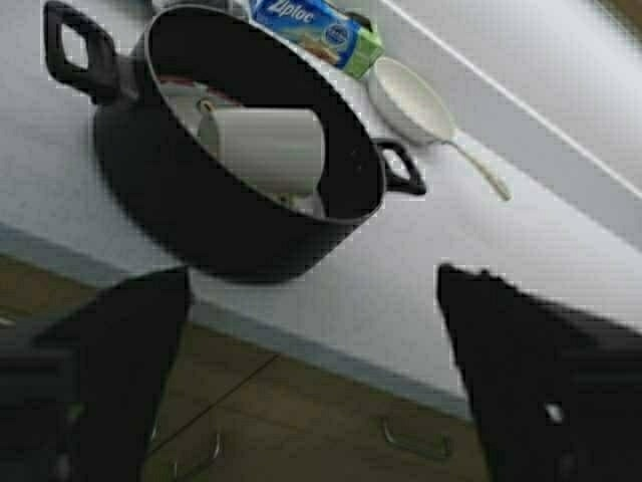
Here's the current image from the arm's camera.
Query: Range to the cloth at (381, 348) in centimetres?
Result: not in frame
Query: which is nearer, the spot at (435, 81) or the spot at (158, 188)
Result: spot at (158, 188)
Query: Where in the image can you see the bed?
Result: not in view
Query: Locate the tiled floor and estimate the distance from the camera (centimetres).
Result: not visible
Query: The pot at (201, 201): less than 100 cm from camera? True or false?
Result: true
